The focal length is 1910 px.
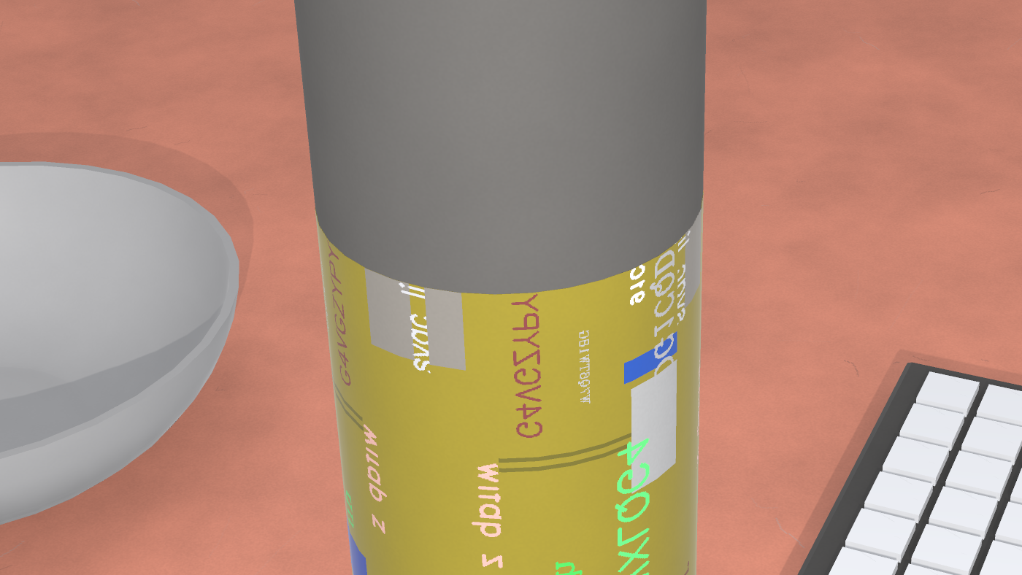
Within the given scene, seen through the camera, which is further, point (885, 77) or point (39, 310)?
point (885, 77)

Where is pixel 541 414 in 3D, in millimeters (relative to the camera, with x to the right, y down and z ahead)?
(7, 27, 414)

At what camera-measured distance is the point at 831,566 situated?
536 mm

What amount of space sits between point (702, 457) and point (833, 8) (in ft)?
1.18

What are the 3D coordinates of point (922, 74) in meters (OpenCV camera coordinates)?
(0.180, -0.093, 0.836)

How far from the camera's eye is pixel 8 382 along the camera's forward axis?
25.52 inches

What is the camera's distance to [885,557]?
538 millimetres

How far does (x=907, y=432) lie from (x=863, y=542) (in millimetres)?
56

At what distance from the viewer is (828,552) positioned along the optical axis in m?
0.54

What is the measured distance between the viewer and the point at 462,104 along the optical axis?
376 millimetres

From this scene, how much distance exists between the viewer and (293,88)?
2.779ft

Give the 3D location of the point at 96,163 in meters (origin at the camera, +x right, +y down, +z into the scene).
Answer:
(-0.172, -0.052, 0.793)

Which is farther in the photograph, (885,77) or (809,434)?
(885,77)

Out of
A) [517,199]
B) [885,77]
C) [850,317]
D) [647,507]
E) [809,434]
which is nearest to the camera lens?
[517,199]

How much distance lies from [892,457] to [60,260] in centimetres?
29.9

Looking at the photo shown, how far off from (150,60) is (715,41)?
0.850ft

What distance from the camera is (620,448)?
427 millimetres

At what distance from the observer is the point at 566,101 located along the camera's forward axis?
1.237ft

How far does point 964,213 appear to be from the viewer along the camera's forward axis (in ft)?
2.40

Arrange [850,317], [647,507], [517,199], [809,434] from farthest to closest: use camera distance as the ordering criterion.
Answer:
[850,317]
[809,434]
[647,507]
[517,199]

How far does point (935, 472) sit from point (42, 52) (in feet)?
1.64

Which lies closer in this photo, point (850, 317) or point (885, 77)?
point (850, 317)

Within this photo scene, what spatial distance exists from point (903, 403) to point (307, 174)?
0.928ft
